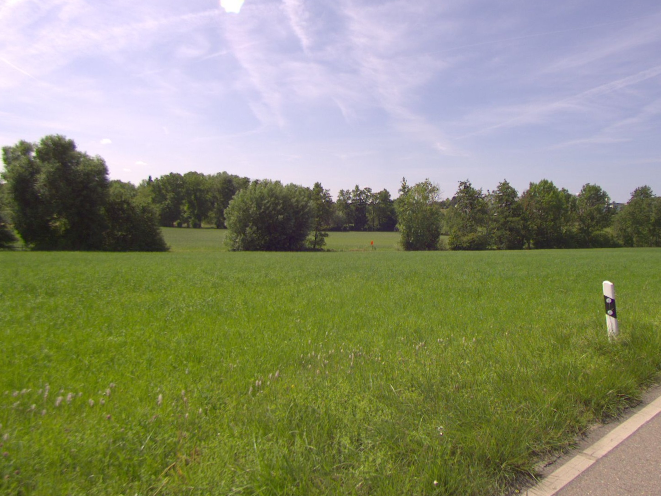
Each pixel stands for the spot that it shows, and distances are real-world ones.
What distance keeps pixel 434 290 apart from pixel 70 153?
185 ft

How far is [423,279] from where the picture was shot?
1506 cm

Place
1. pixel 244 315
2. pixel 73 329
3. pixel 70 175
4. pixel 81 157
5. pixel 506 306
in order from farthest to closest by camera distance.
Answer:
1. pixel 81 157
2. pixel 70 175
3. pixel 506 306
4. pixel 244 315
5. pixel 73 329

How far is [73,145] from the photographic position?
5675cm

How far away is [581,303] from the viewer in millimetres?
10335

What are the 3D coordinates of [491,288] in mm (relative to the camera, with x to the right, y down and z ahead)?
(4259, 1043, 11938)

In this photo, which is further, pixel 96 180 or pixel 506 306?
pixel 96 180

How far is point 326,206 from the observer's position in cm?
7786

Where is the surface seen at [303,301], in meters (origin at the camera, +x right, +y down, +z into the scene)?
(-0.50, 0.98, 8.81)

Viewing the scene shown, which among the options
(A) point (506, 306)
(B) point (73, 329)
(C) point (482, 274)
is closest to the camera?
(B) point (73, 329)

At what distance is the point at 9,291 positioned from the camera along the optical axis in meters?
9.68

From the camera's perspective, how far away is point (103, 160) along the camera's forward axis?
56491 mm

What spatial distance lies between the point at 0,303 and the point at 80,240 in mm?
55325

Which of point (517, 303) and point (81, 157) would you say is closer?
point (517, 303)

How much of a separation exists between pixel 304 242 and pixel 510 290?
210 ft

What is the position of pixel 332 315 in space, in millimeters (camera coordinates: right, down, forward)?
(51, 1129, 7992)

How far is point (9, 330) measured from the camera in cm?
576

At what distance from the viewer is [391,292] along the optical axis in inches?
431

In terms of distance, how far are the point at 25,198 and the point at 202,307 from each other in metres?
58.9

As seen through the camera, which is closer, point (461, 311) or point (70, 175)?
point (461, 311)

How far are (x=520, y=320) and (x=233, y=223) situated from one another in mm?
64639

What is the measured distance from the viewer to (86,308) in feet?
26.9

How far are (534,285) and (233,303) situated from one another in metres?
9.25
